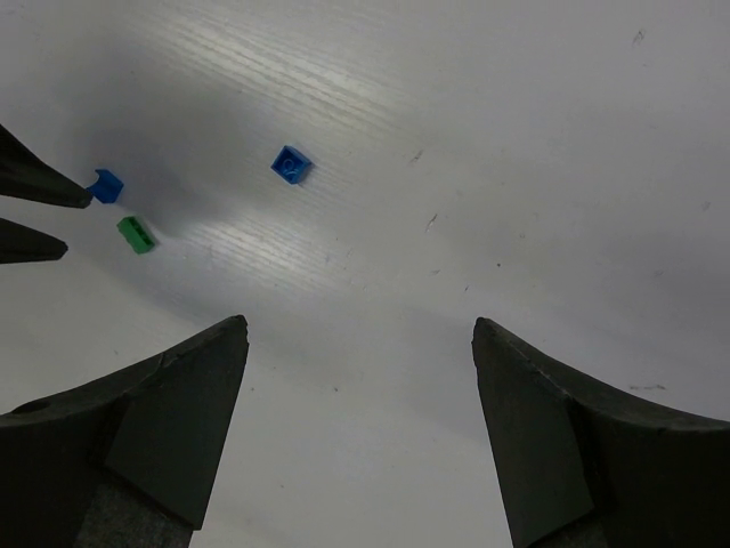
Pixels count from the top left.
Suppose the small blue brick at pixel (x=292, y=164) is centered in the frame; which way should the camera turn to center the small green brick at pixel (x=130, y=227) instead, right or left?
(a) right (b) left
(b) left
Which word wrongly describes where the small blue brick at pixel (x=292, y=164) is relative to the small green brick at pixel (x=130, y=227), right or left?
(a) left (b) right
(a) left
